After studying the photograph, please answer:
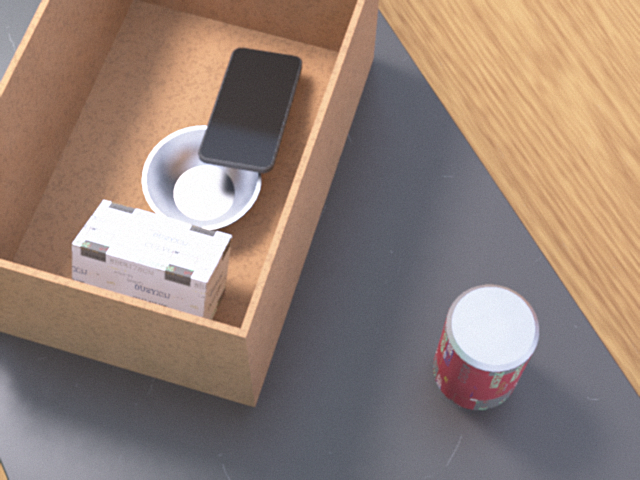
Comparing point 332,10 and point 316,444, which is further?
point 332,10

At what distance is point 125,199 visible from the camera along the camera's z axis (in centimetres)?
106.6

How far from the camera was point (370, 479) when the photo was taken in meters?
0.957

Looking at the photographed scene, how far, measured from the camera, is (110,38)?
3.709 ft

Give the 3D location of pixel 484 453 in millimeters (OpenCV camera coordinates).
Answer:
(140, 182, 968)

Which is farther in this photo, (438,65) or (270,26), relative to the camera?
(438,65)

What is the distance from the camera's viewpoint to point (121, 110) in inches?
43.63

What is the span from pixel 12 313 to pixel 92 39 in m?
0.288

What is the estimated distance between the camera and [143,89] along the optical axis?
44.05 inches

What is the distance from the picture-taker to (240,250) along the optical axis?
1.045 metres

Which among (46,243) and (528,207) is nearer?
(46,243)

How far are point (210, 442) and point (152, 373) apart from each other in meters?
0.079

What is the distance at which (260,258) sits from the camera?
3.417 ft

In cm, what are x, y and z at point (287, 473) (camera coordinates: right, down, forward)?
(-2.7, 19.7, 95.9)

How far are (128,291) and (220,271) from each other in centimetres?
8.0

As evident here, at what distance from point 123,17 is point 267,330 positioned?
40.3 centimetres

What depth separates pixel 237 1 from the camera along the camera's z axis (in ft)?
3.660

